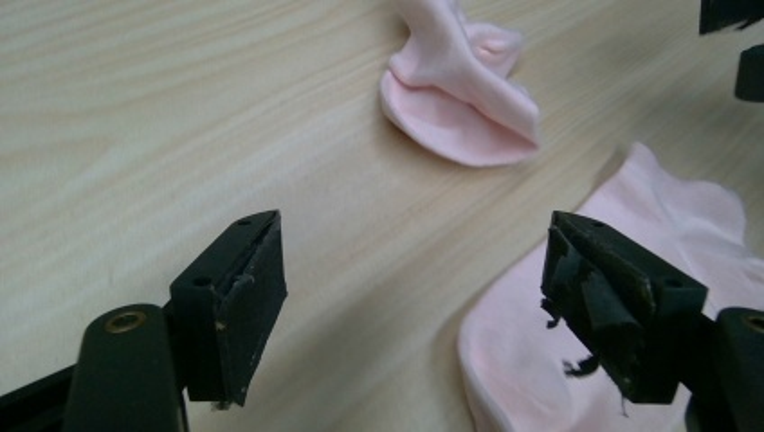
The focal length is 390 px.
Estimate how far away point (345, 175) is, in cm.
16.4
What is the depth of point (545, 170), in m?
0.189
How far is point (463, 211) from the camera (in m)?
0.170
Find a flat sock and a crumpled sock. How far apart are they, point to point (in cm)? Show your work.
Flat sock: pixel (685, 220), depth ≈ 18.7 cm
Crumpled sock: pixel (460, 99), depth ≈ 16.8 cm
Gap in the image plane ≈ 12.4 cm
Depth gap = 18.7 - 16.8 = 1.9 cm
Total distance = sqrt(gap in the image plane^2 + depth gap^2) = sqrt(12.4^2 + 1.9^2) = 12.5 cm
